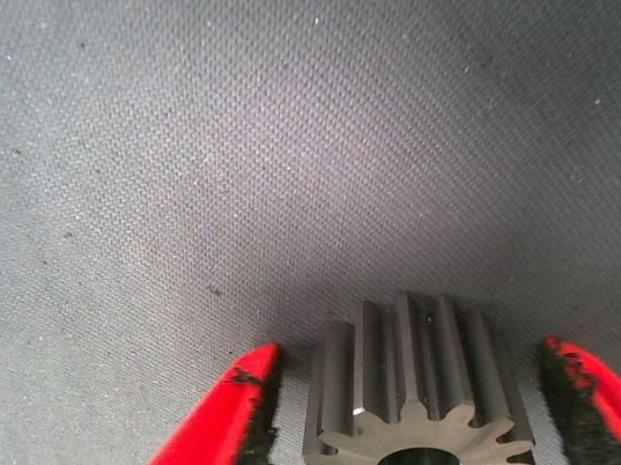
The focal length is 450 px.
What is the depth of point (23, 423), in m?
0.105
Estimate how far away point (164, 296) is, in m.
0.085
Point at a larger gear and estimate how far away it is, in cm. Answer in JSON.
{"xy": [413, 418], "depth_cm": 7.0}
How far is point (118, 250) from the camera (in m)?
0.079
